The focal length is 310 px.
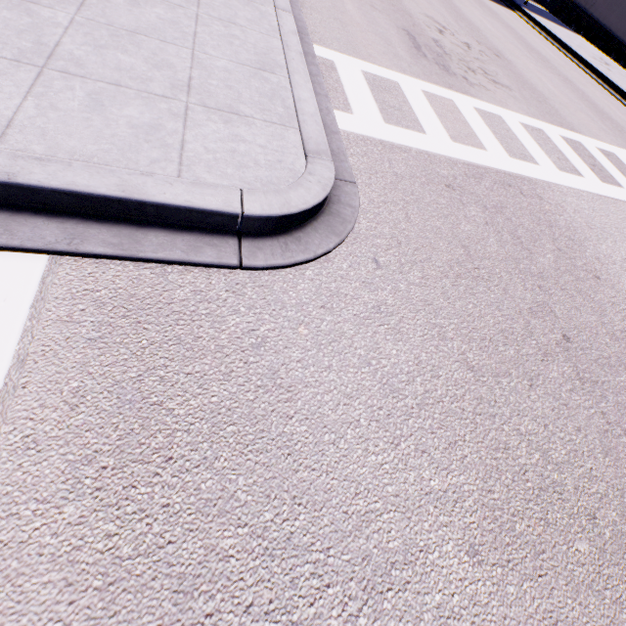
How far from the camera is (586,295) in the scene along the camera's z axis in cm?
430

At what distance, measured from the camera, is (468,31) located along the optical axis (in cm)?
1116

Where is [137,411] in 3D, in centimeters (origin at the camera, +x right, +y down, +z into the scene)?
(-109, 61, 195)

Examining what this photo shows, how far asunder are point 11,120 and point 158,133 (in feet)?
3.49

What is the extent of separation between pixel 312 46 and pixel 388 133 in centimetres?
248

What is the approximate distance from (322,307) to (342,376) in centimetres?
65

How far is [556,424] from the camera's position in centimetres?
294

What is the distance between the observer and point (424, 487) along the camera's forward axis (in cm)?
225

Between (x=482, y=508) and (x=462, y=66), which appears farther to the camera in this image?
(x=462, y=66)

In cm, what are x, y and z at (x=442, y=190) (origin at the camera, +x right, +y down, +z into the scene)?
(190, -180, 460)

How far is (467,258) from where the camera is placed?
3889 millimetres

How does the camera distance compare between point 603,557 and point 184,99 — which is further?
point 184,99

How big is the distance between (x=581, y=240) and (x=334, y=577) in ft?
20.0

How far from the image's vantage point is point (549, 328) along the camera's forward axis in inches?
144

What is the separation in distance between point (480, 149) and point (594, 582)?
6274mm

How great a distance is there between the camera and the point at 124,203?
247 cm

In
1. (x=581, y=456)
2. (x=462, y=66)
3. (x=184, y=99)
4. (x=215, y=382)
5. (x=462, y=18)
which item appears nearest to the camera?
(x=215, y=382)

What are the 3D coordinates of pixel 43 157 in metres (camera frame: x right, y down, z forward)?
(-2.04, -1.17, 2.37)

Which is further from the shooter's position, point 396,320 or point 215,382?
point 396,320

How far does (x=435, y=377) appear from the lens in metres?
2.79

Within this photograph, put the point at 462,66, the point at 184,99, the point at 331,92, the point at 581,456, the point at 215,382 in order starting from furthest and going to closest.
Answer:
the point at 462,66, the point at 331,92, the point at 184,99, the point at 581,456, the point at 215,382

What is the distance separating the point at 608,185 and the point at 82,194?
388 inches

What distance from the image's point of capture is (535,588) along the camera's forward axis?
6.97 feet
